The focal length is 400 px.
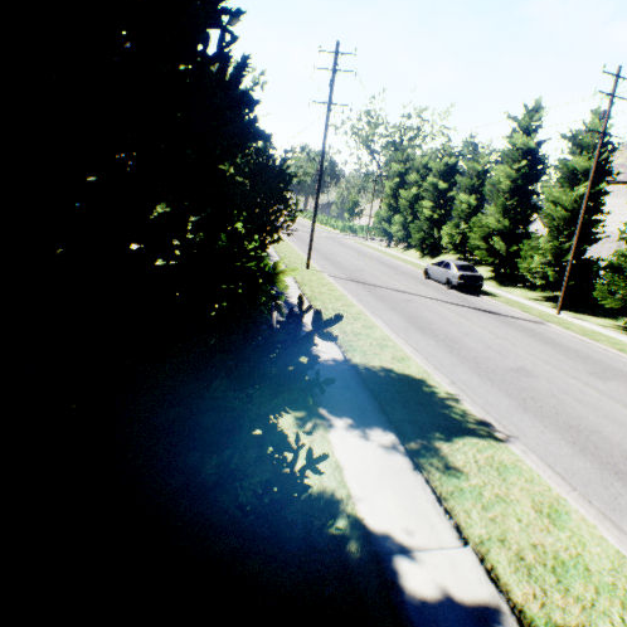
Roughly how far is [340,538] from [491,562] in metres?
1.68

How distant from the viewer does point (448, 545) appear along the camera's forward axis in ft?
15.4

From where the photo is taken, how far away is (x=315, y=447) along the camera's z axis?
636 cm

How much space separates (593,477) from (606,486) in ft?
0.70

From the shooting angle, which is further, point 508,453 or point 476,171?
point 476,171

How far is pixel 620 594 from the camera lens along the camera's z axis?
4.24 metres

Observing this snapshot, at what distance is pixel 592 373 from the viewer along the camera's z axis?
11571 millimetres

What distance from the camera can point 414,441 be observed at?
6.71m

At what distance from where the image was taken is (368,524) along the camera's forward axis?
4884 millimetres

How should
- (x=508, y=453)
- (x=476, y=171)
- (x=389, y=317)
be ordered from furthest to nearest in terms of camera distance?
(x=476, y=171) → (x=389, y=317) → (x=508, y=453)

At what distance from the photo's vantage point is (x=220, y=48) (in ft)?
10.4

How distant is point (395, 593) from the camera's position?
4065mm

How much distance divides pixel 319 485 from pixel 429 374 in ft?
16.2

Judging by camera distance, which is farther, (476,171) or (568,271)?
(476,171)

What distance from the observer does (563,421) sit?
828 cm

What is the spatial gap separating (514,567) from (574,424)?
16.2 ft

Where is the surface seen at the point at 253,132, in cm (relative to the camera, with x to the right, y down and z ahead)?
(-52, -161, 351)

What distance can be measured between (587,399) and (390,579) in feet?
26.3

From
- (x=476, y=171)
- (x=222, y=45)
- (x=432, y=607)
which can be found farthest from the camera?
(x=476, y=171)

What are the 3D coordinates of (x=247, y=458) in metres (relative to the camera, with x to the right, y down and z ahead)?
(-0.37, 0.82, 2.42)

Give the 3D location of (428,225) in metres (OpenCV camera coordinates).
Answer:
(11.23, -8.52, 37.65)

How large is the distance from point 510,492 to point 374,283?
1662 centimetres

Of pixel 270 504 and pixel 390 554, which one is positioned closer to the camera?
pixel 270 504
